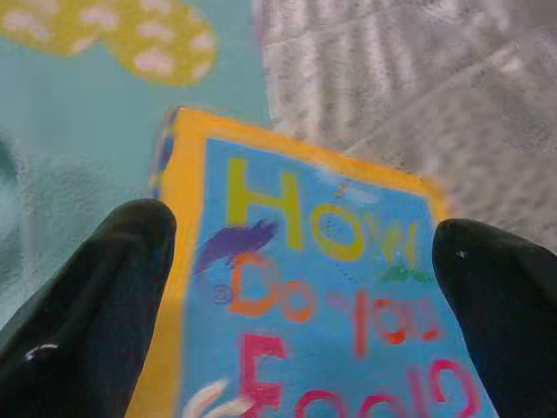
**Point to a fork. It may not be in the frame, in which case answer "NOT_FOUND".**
NOT_FOUND

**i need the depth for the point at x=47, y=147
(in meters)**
roughly 0.155 meters

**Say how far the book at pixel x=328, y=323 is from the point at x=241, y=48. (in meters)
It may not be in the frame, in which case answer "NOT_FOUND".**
roughly 0.169 meters

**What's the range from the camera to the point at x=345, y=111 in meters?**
roughly 0.253 meters

